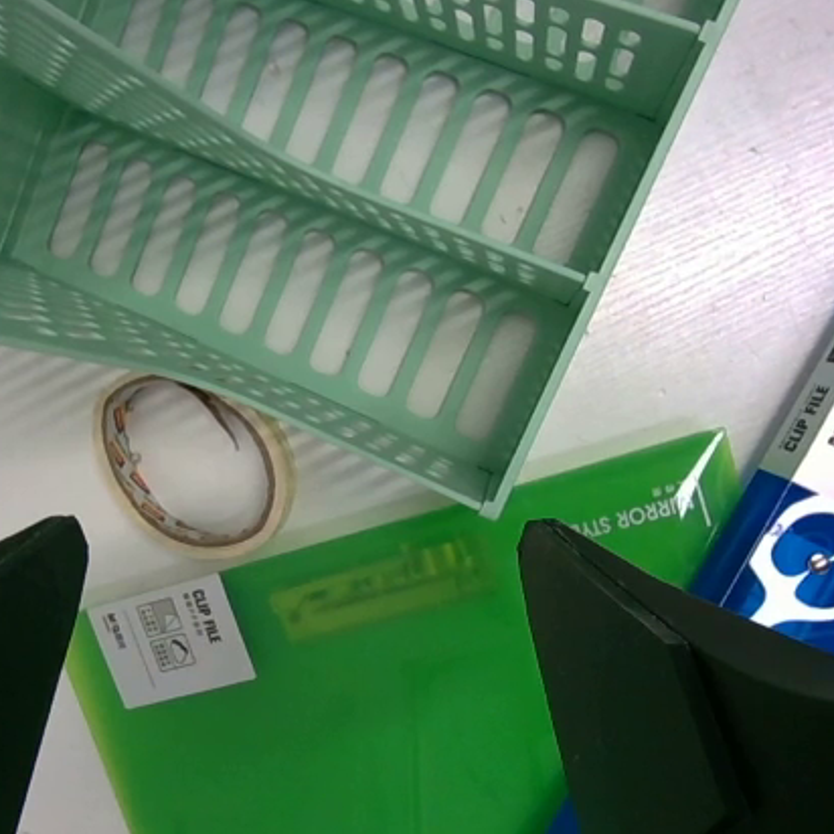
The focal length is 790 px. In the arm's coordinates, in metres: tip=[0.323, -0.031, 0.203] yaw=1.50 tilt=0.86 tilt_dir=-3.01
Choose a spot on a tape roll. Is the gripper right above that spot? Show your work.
Tape roll: pixel (201, 543)
Where the gripper would land: (396, 479)
Error right in the image ≈ -0.102 m
Error up in the image ≈ -0.038 m
Image right, in the arm's axes = (cos(yaw), sin(yaw)) = (cos(1.50), sin(1.50)) = (0.071, 0.997)
Image up, in the arm's axes = (-sin(yaw), cos(yaw)) = (-0.997, 0.071)
Move = error right · image right + error up · image up = -0.102 · (0.071, 0.997) + (-0.038) · (-0.997, 0.071) = (0.031, -0.104) m
Target = tip + move = (0.323, -0.031) + (0.031, -0.104) = (0.354, -0.135) m
Distance to move = √(0.031² + (-0.104)²) = 0.109 m
Lined up (within 0.02 m)? 0.109 ≥ 0.02, so no
